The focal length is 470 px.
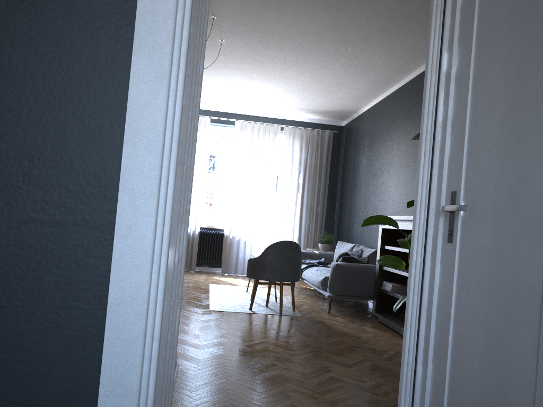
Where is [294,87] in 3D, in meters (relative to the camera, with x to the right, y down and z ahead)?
(0.33, -1.82, 6.89)

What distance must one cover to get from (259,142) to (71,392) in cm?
778

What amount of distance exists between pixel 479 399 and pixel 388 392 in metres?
1.38

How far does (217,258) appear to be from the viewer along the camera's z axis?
8.60m

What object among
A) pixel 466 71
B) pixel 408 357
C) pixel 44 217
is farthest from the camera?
pixel 408 357

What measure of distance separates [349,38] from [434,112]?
3.27m

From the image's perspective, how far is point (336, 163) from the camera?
351 inches

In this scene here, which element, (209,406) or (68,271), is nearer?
(68,271)

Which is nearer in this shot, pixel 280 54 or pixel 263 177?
pixel 280 54

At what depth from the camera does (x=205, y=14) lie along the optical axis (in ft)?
6.35

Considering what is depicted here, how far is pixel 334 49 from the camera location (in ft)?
17.4

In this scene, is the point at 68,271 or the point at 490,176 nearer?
the point at 68,271

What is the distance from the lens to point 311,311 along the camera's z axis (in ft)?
17.9

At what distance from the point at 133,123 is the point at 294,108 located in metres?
7.44

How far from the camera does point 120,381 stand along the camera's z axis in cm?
93

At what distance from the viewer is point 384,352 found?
153 inches

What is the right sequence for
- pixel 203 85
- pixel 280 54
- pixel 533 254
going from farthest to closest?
pixel 203 85 > pixel 280 54 > pixel 533 254

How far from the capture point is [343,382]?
303cm

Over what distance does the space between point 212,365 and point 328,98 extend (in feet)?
17.1

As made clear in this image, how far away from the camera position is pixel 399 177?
6033 millimetres

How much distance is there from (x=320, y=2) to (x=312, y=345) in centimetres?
301

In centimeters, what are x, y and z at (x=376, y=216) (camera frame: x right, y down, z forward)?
(75, 4, 334)

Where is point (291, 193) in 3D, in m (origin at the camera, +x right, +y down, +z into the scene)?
(0.36, -0.32, 8.57)
